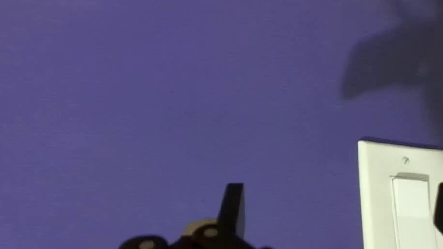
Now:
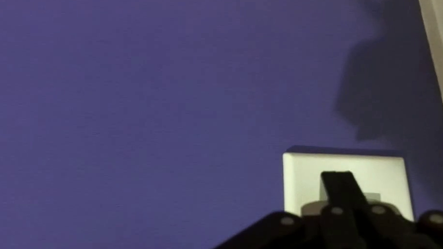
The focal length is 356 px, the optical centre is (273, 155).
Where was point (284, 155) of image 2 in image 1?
[359, 143]
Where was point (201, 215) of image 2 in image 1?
[302, 180]
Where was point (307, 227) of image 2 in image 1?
on the gripper
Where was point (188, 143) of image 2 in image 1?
[292, 129]
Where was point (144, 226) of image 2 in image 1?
[263, 184]
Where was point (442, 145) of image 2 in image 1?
out of view
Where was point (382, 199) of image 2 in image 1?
[431, 179]
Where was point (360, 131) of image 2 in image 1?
[415, 129]
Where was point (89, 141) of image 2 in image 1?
[225, 123]
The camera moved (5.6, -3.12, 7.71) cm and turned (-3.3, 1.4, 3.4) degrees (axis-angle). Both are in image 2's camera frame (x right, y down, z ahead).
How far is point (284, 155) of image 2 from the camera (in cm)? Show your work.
Match in image 1: (359, 143)
Lens distortion: small
Without the rotation = (359, 143) rotated by (3.3, -1.4, -3.4) degrees = (349, 118)
Disparity in x = 349 - 284 = 65 px
Pixels from centre = 349 - 273 = 76 px
Depth = (focal length × move right - pixels from centre × move ahead) / disparity = (356 × 5.6 - 76 × 7.71) / 65 = (1993.6 - 585.96) / 65 = 1407.64 / 65 = 21.7 cm
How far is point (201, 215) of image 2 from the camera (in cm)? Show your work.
Match in image 1: (302, 180)
Lens distortion: small
Without the rotation = (302, 180) rotated by (3.3, -1.4, -3.4) degrees = (294, 158)
Disparity in x = 294 - 201 = 93 px
Pixels from centre = 294 - 273 = 21 px
Depth = (focal length × move right - pixels from centre × move ahead) / disparity = (356 × 5.6 - 21 × 7.71) / 93 = (1993.6 - 161.91) / 93 = 1831.69 / 93 = 19.7 cm
